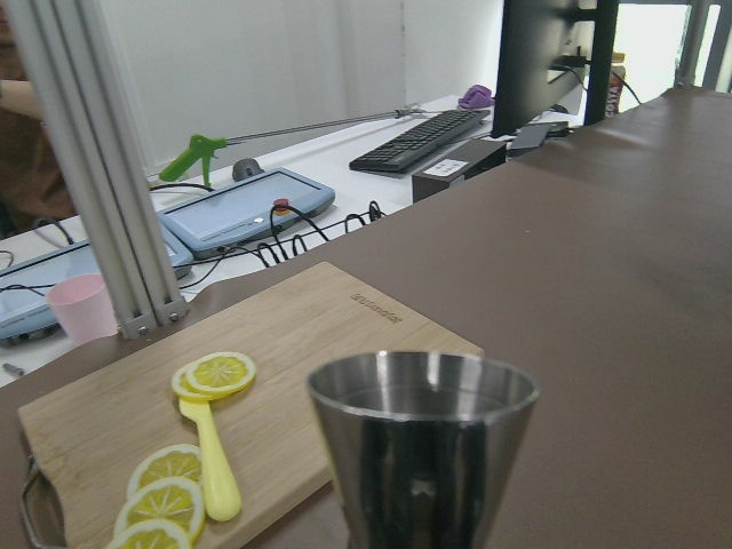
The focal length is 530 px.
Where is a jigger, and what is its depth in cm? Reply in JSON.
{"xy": [423, 428], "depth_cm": 18.6}
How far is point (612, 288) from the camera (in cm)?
55.4
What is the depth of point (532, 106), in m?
0.98
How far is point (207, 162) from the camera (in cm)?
120.1
